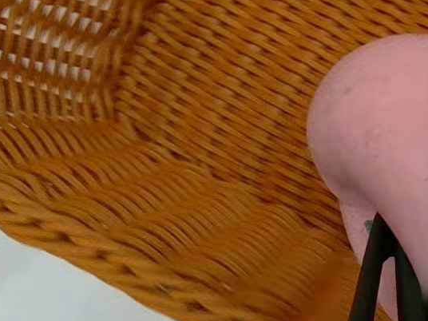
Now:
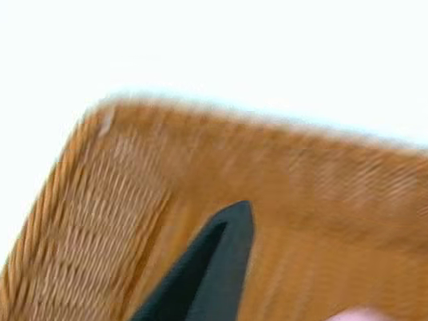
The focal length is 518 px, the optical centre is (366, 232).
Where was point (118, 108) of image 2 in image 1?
out of view
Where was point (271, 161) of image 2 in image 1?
out of view
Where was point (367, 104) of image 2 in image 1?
out of view
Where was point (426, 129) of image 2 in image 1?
out of view
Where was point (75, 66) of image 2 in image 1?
out of view
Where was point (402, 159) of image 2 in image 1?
out of view
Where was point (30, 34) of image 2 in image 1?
out of view
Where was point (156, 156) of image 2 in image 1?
out of view
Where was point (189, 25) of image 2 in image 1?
out of view
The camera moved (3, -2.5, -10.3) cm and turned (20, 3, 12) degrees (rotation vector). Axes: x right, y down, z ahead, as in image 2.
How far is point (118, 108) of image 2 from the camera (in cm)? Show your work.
Match in image 1: out of view, so can't triangulate
Depth ≈ 34.9 cm
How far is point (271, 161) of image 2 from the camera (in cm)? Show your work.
Match in image 1: out of view, so can't triangulate
Depth ≈ 35.8 cm
